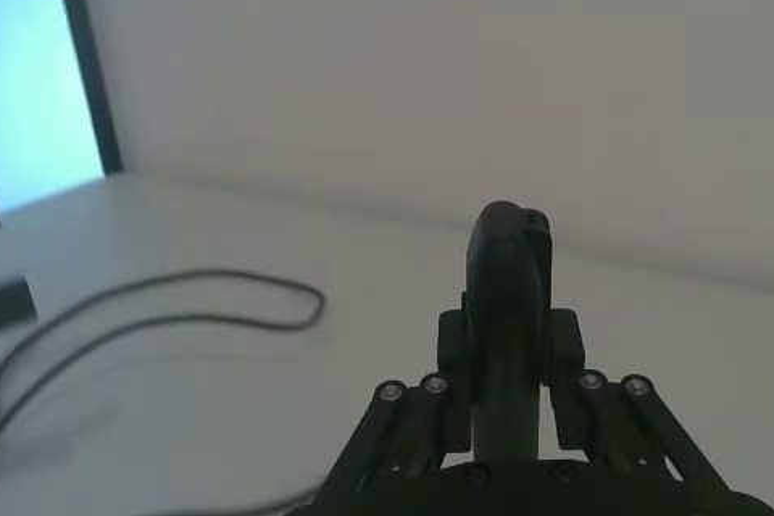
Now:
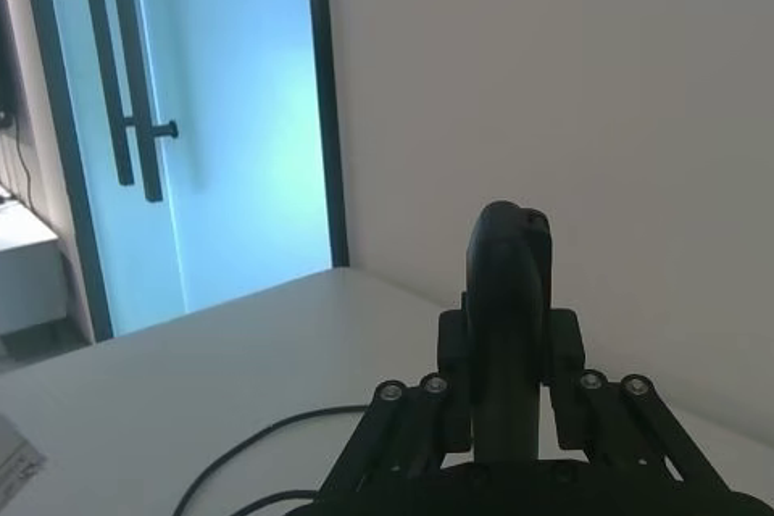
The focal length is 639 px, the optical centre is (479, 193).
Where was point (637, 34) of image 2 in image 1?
out of view
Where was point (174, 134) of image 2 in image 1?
out of view
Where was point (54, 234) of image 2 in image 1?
out of view
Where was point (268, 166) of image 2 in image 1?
[2, 82]
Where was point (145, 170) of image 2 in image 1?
out of view
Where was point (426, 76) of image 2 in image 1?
out of view
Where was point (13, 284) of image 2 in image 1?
out of view
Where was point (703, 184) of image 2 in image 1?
[459, 43]
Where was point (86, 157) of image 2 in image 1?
out of view
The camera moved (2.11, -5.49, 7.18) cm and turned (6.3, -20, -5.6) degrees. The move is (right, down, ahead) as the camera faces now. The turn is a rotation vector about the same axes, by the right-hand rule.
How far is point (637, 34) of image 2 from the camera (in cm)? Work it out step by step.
Match in image 1: out of view, so can't triangulate
Depth by eye: about 47.9 cm
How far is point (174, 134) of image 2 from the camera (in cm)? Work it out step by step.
Match in image 1: out of view, so can't triangulate
Depth by eye: about 130.0 cm
